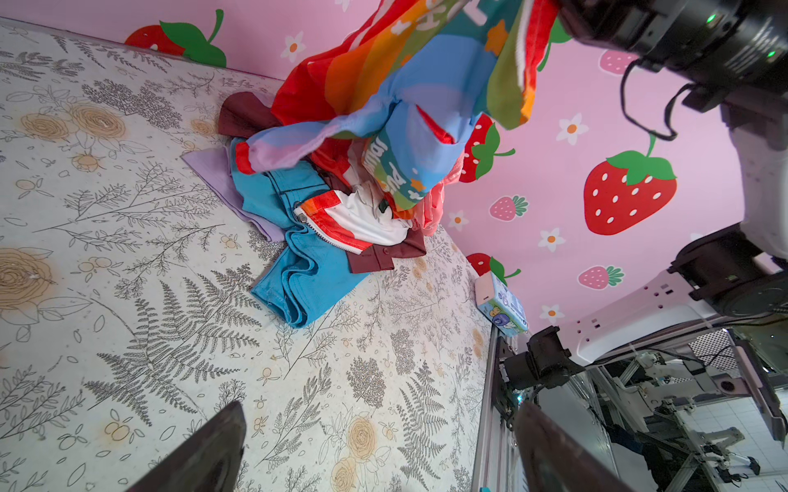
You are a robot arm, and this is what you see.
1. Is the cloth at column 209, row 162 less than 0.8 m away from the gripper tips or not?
Yes
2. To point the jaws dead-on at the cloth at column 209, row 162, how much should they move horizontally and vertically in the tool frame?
Left 0.214 m and up 0.030 m
